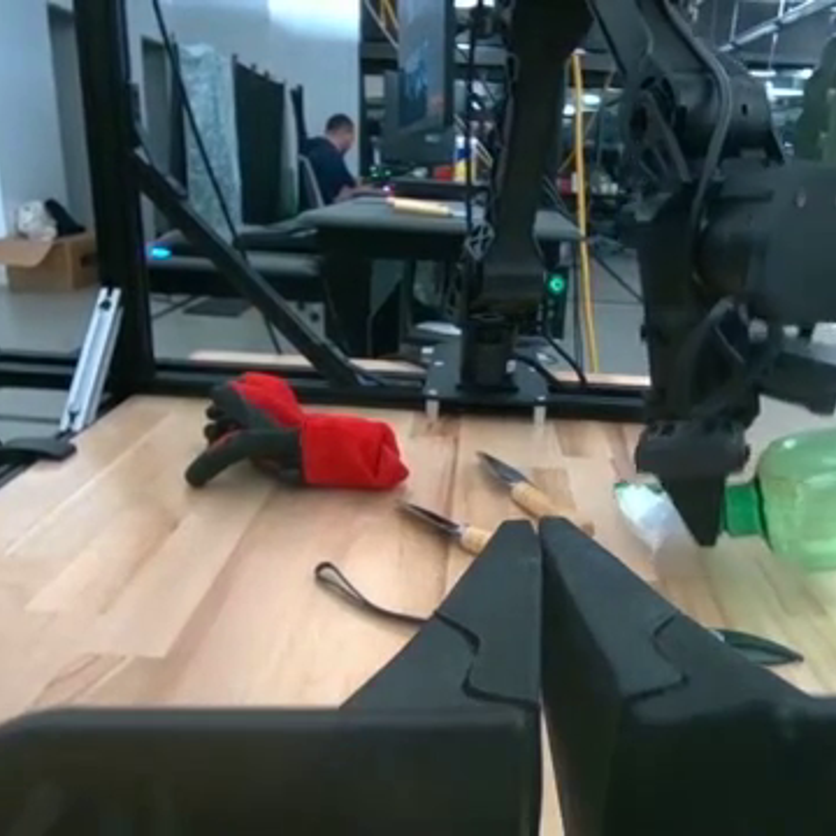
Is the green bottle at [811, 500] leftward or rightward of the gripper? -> Right
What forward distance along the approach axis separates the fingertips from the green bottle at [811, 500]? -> Roughly 0.322 m
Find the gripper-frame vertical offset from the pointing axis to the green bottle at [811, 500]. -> Down by 0.153 m
